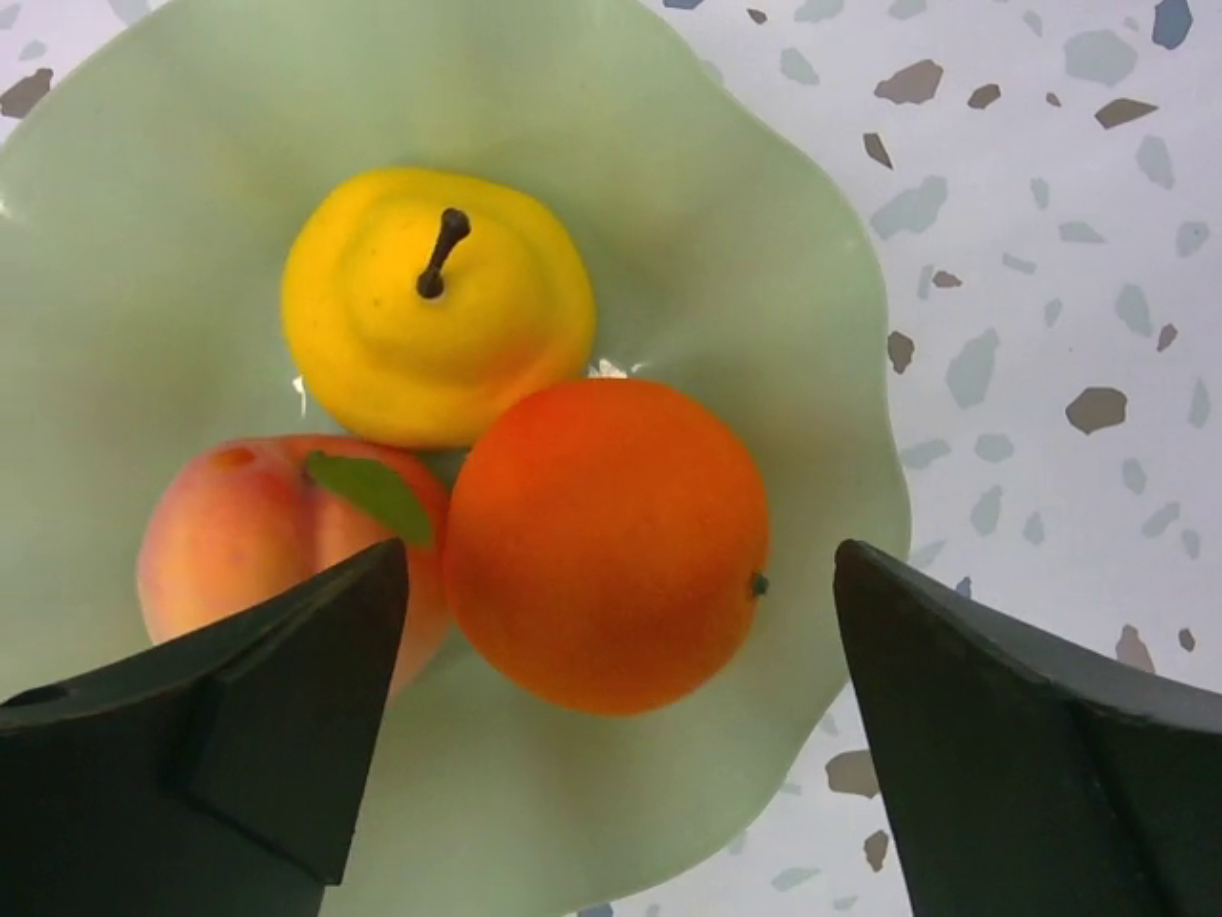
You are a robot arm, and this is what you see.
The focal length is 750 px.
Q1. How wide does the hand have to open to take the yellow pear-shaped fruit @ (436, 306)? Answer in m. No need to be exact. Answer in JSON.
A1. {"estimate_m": 0.07}

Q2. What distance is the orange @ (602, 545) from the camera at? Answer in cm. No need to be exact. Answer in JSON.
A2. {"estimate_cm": 15}

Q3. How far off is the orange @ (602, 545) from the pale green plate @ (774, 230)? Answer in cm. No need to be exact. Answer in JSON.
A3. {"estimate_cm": 8}

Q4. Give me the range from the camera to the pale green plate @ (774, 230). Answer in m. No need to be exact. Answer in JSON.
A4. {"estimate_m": 0.17}

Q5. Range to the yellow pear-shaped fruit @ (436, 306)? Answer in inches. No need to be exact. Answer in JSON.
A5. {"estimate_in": 6}

